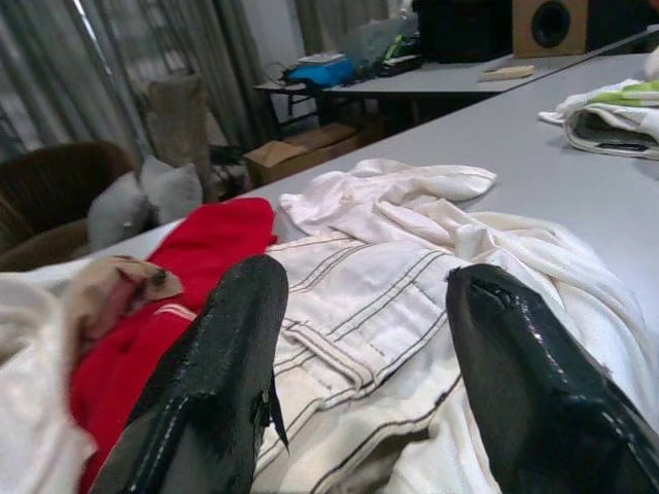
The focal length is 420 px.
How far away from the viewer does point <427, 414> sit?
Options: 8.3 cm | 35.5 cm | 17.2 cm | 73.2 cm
17.2 cm
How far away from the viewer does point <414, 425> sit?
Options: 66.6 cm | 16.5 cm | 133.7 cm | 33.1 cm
16.5 cm
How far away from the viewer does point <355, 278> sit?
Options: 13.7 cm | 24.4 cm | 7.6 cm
24.4 cm
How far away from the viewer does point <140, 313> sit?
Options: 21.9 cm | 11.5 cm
21.9 cm
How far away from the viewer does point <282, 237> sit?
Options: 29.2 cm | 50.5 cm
50.5 cm
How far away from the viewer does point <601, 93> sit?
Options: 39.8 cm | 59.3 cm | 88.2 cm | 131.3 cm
59.3 cm
